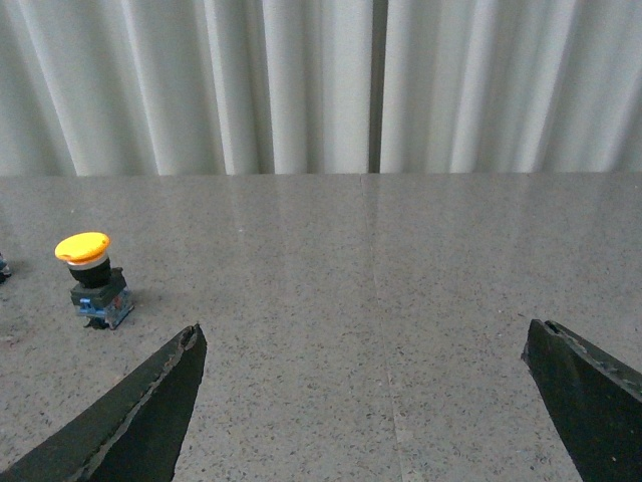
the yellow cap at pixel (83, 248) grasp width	0.037 meters
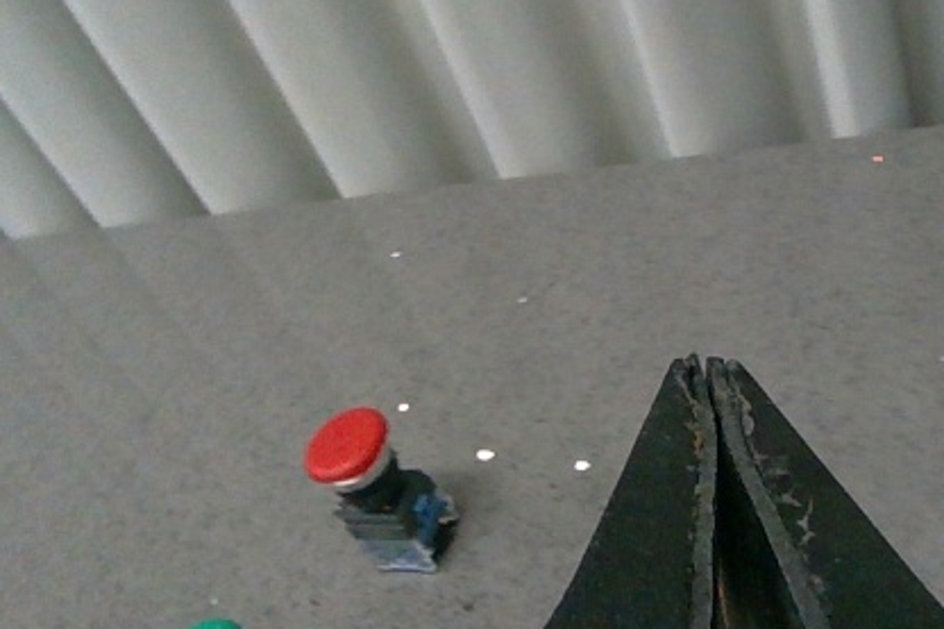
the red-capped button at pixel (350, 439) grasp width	0.037 meters
